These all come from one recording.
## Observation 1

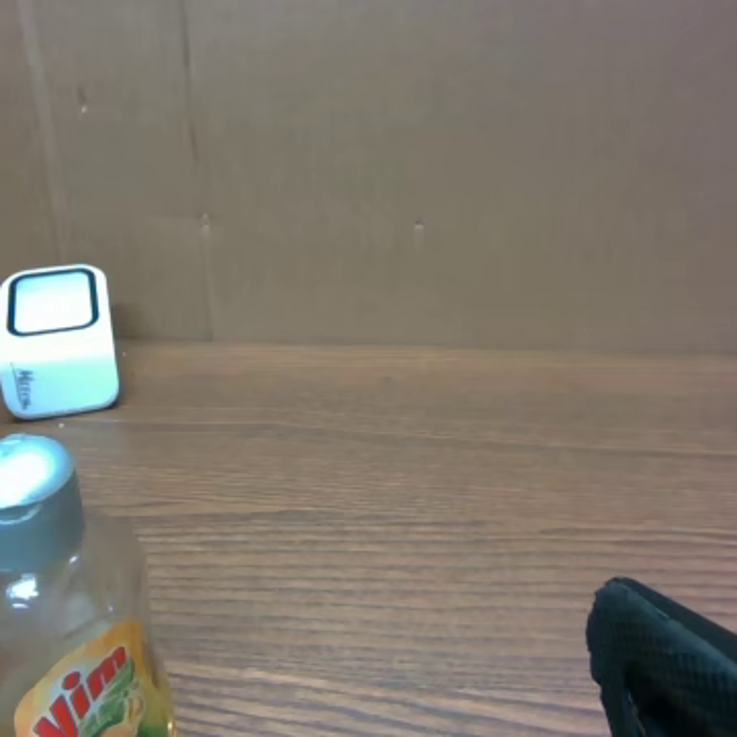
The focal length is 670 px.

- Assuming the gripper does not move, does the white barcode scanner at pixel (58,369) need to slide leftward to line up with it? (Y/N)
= N.
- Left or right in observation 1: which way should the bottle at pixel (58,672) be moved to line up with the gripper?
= right
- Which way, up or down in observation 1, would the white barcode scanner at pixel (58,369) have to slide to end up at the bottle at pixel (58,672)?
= down
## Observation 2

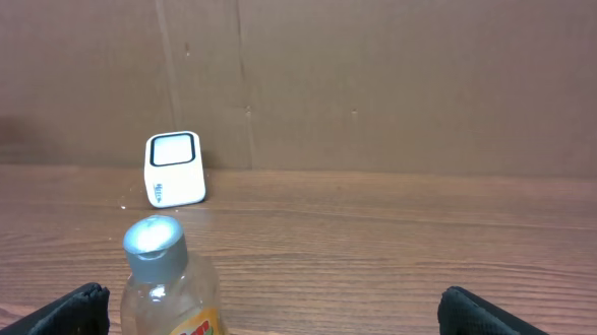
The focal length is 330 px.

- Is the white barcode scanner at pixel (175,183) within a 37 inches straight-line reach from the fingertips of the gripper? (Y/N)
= Y.
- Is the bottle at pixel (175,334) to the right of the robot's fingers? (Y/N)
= N.
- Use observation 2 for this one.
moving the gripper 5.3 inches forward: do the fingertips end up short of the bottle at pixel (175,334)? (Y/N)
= N.
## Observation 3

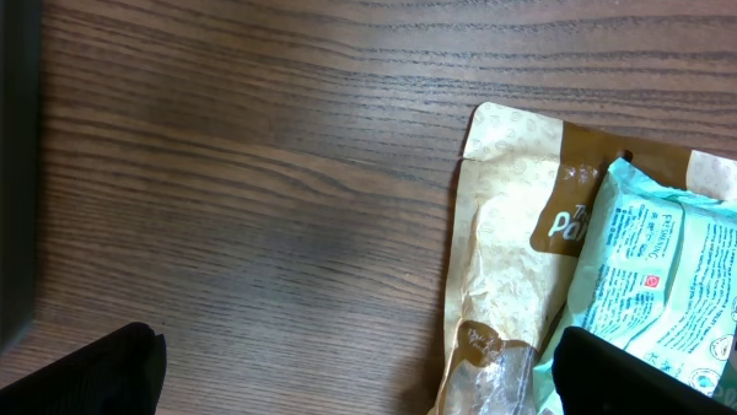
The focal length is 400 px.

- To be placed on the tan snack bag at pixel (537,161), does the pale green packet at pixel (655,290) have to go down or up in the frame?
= up
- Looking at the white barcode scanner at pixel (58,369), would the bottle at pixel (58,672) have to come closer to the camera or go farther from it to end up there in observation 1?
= farther
